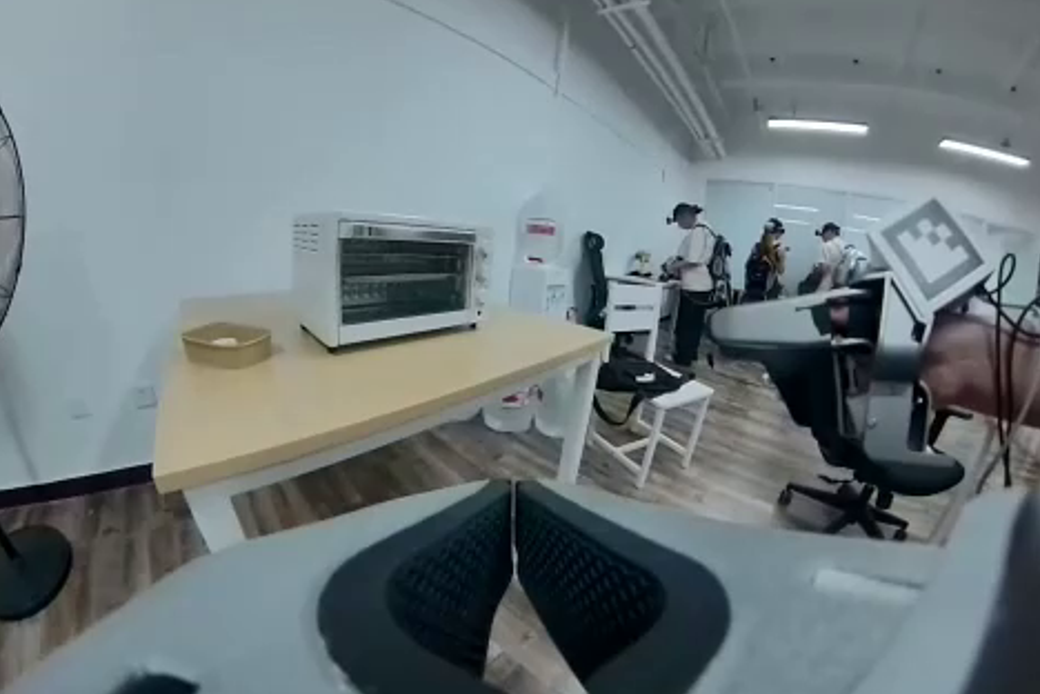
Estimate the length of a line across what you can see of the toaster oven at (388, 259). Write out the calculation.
Physical span: about 24.8 cm
Edge pixels: (388, 216), (388, 339)
Apparent span = 339 - 216 = 123 px
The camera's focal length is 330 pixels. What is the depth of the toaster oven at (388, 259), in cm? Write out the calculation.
Distance from the camera = focal length * physical span / apparent span = 330 * 24.8 / 123 = 66.5 cm
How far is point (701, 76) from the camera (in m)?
3.346
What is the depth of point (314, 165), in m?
1.221
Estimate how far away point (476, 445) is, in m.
1.666
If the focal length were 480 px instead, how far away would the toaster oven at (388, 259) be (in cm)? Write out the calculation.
Distance from the camera = focal length * physical span / apparent span = 480 * 24.8 / 123 = 96.8 cm
